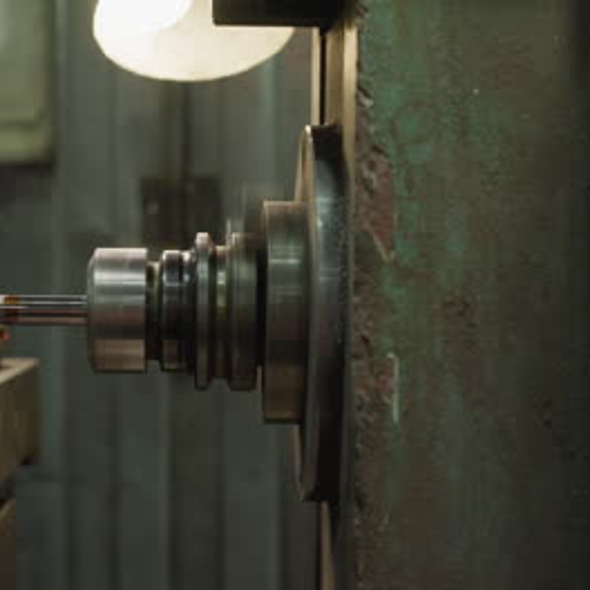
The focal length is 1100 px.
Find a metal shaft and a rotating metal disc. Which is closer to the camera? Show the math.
Metal shaft: pixel (16, 309), depth ~ 72.7 cm
Rotating metal disc: pixel (322, 307), depth ~ 63.2 cm
Comparison: 63.2 < 72.7
Closer to the camera: rotating metal disc
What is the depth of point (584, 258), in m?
0.597
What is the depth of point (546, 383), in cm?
59.6
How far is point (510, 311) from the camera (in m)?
0.596
